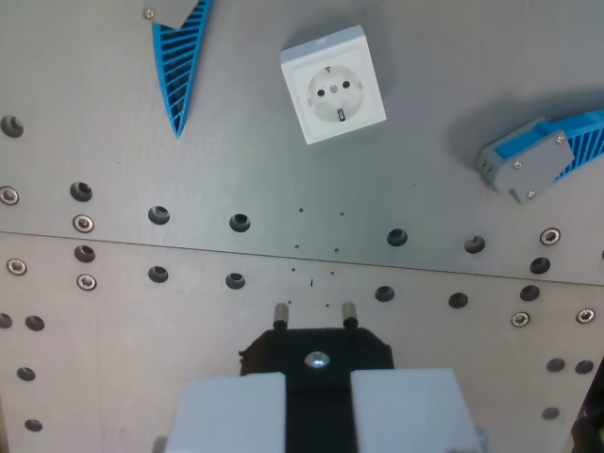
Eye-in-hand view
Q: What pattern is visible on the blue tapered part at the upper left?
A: A row of parallel ribs with gaps
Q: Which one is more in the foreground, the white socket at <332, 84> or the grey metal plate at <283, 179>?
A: the white socket
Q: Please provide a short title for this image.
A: Robot gripper above a metal work surface
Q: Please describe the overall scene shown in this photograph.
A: A gripper with pale, blurred fingers and a black body is seen from above a grey metal work surface with many drilled holes. A white power socket lies near the top, with a blue and grey ribbed part on either side of it. A narrow seam runs across the surface.
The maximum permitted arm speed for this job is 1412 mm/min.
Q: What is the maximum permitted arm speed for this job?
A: 1412 mm/min
